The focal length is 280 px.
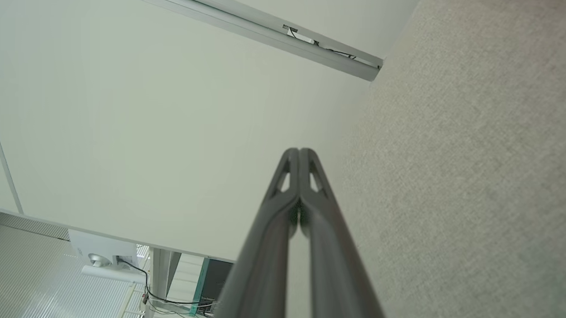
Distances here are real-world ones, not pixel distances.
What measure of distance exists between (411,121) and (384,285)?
0.15 meters

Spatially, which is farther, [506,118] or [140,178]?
[140,178]

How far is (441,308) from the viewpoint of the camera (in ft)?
0.57

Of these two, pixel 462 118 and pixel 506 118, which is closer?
pixel 506 118

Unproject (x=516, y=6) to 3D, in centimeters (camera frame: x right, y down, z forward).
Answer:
(16.0, -10.5, 16.6)

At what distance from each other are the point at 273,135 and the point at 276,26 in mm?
311

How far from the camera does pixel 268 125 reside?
2.613 feet

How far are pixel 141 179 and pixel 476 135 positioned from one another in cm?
100.9

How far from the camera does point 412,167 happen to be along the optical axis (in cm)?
23.4

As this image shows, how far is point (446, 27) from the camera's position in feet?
0.79

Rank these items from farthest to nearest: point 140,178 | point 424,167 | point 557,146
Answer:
point 140,178 → point 424,167 → point 557,146

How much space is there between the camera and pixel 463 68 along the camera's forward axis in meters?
0.20

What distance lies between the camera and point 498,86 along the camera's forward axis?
167 millimetres

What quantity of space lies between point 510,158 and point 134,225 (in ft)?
4.15

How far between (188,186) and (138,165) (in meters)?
0.17

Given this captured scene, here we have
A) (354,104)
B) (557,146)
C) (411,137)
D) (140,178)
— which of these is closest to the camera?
(557,146)

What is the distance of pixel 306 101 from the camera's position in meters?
0.73

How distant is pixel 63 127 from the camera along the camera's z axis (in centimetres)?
84.5

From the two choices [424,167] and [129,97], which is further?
[129,97]

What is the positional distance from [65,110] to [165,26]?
426 millimetres

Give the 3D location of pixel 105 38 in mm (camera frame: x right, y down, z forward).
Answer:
(-425, -291, 657)

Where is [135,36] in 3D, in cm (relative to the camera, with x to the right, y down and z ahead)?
(-35.1, -29.3, 65.0)

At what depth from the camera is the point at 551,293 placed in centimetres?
11.9
